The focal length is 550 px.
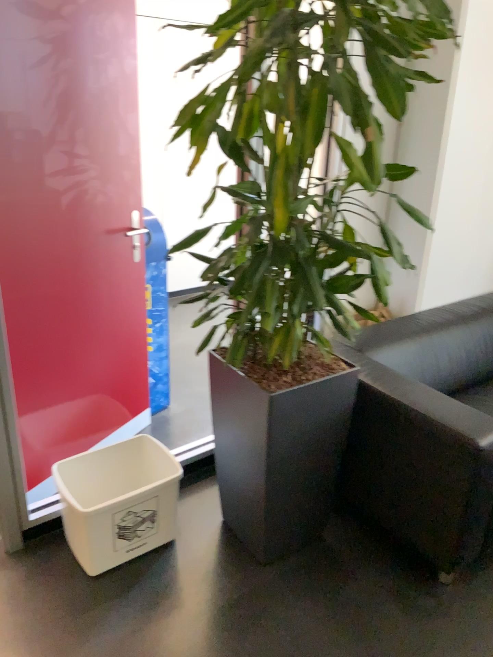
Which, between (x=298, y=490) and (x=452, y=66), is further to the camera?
(x=452, y=66)

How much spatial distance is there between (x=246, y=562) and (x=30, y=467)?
3.00ft

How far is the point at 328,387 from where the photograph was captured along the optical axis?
187cm

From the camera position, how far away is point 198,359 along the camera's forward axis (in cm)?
351

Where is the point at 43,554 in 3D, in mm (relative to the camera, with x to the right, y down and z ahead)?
(-747, 863, 2031)

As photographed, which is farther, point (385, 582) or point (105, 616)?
point (385, 582)

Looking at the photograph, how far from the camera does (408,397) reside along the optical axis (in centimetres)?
193

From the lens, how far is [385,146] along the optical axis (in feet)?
8.42

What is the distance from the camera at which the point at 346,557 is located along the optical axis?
2064mm

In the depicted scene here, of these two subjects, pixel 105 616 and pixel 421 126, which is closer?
pixel 105 616

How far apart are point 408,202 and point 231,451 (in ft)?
4.78

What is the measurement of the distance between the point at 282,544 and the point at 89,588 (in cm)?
70

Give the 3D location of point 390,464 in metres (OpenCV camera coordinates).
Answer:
(0.52, 0.51, 1.96)

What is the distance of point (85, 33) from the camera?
2020 millimetres

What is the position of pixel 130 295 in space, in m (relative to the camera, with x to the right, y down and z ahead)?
(-0.55, -0.13, 2.63)

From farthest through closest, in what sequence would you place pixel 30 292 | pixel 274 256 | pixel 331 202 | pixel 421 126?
pixel 421 126 > pixel 30 292 > pixel 331 202 > pixel 274 256

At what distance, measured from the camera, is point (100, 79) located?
2.12 meters

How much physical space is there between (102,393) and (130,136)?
116cm

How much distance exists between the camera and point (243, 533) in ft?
6.63

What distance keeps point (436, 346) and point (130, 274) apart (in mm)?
1456

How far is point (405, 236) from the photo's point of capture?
2.56 m

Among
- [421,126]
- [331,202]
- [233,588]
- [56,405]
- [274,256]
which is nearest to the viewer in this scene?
[274,256]
